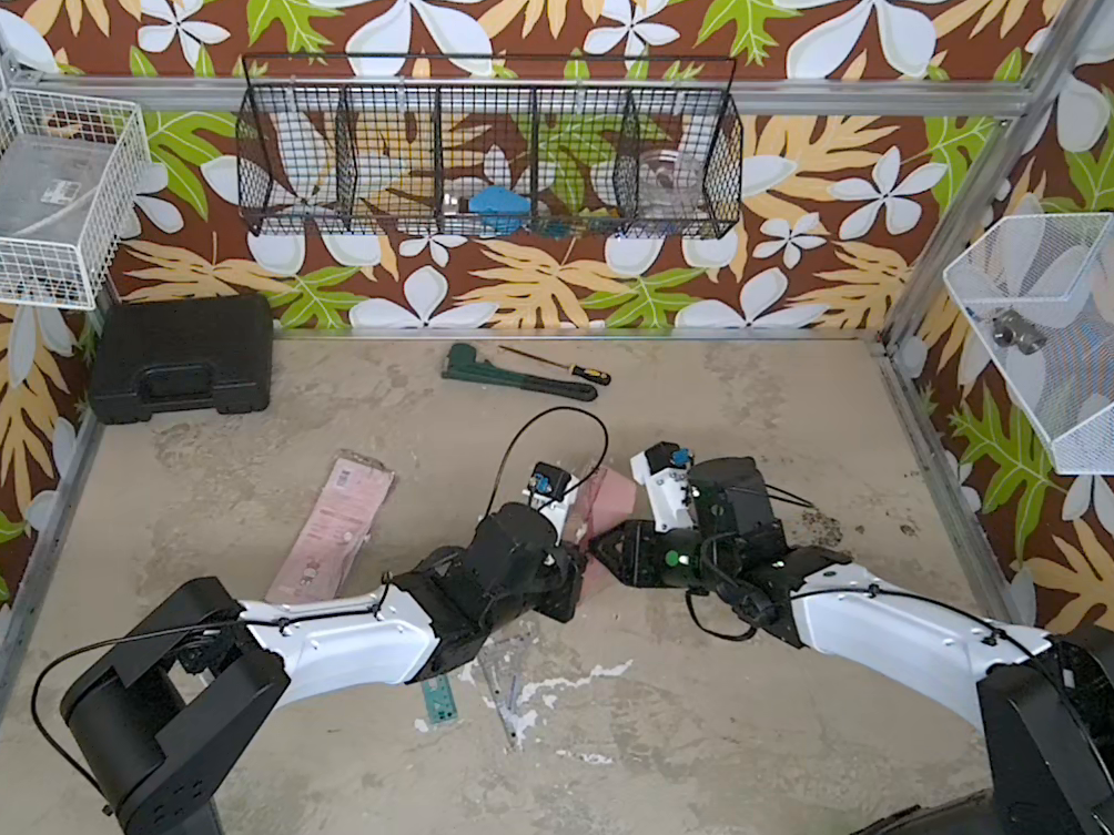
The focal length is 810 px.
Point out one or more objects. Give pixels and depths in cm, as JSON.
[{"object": "clear triangle ruler", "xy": [504, 664], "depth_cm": 91.0}, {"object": "pink ruler set pouch", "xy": [324, 553], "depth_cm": 98.5}, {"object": "teal straight ruler", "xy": [441, 696], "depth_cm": 88.9}, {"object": "yellow black screwdriver", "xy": [600, 378], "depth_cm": 116.1}, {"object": "black plastic tool case", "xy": [201, 354], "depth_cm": 118.8}, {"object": "green pipe wrench", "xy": [465, 362], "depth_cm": 117.9}]
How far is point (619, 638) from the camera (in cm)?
93.3
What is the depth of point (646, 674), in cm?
90.8
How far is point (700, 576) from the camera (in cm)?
76.1
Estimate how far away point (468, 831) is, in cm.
81.1
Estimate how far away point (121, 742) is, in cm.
47.0
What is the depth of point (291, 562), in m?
0.98
